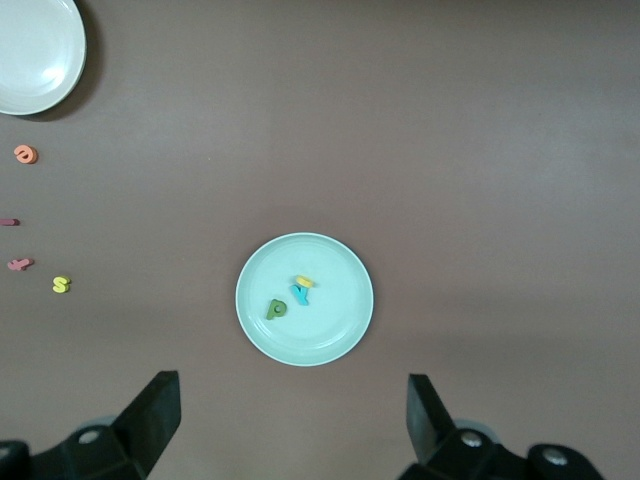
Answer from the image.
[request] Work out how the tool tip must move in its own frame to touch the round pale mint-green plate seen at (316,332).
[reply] 0.2 inches right, 4.9 inches down and 16.1 inches forward.
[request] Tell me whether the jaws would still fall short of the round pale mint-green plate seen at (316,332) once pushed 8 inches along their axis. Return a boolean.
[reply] True
